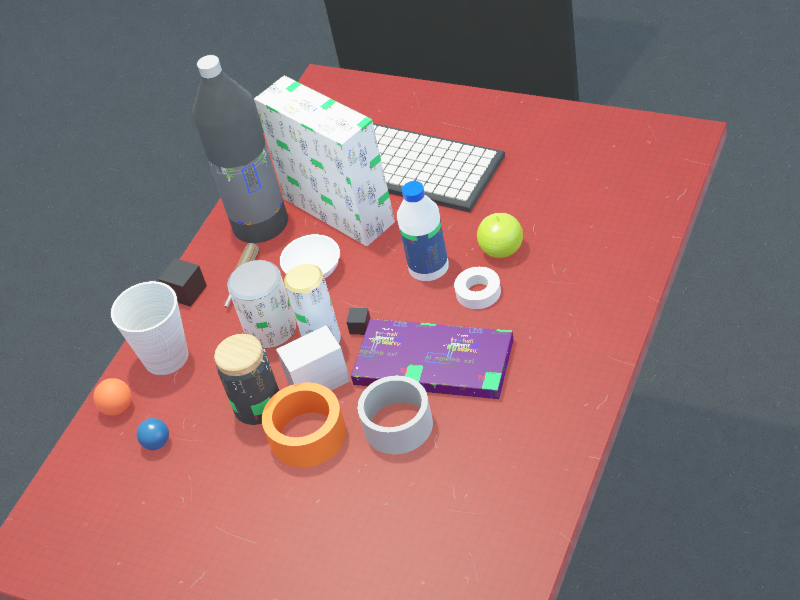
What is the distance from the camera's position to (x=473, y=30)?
3267 mm

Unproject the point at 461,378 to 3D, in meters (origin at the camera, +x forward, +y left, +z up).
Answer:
(1.804, -0.081, -0.104)

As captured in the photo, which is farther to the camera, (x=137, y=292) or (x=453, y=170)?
(x=453, y=170)

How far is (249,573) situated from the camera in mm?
1678

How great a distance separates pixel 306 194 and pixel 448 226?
0.220 meters

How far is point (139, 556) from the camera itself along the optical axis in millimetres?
1720

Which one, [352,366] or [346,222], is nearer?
[352,366]

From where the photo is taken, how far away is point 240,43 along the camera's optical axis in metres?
3.907

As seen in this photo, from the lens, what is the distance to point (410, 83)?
226.5cm

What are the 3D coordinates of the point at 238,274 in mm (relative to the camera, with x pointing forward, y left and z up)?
(1871, 221, 35)

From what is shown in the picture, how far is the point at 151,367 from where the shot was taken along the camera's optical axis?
1.905 meters

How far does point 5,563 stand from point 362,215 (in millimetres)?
685

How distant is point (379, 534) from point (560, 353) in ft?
1.167

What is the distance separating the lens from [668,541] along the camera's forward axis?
2617 millimetres

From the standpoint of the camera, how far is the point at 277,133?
6.538 ft

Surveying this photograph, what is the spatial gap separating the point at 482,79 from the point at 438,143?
1.288 m

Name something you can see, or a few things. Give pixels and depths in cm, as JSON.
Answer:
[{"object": "box", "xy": [326, 159], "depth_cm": 193.6}, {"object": "jar", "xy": [245, 376], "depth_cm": 175.5}]
